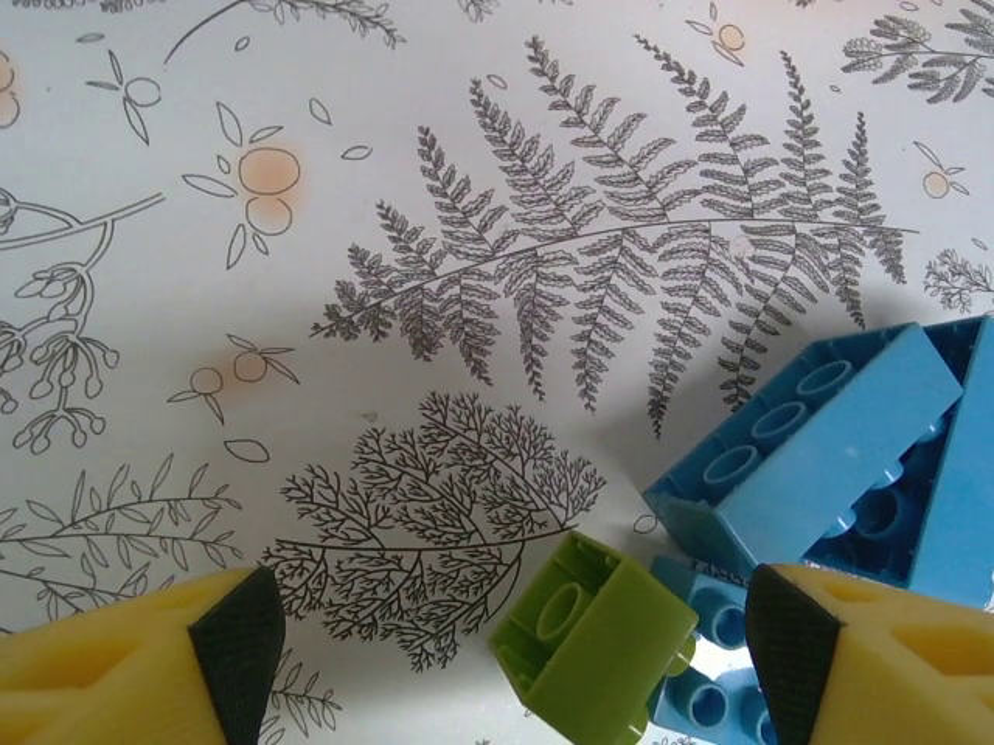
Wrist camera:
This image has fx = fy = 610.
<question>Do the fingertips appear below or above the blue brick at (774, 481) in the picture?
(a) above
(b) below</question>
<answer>b</answer>
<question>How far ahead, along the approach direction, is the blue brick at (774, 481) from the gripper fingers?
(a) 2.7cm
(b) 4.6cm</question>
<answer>a</answer>
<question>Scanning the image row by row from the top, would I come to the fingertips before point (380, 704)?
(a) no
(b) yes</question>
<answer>b</answer>
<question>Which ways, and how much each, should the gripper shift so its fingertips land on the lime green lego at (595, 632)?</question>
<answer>1.5cm to the right; 1.6cm down; 0.7cm forward</answer>
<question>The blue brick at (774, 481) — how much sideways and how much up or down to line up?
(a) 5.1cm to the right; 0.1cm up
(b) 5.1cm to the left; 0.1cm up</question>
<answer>a</answer>
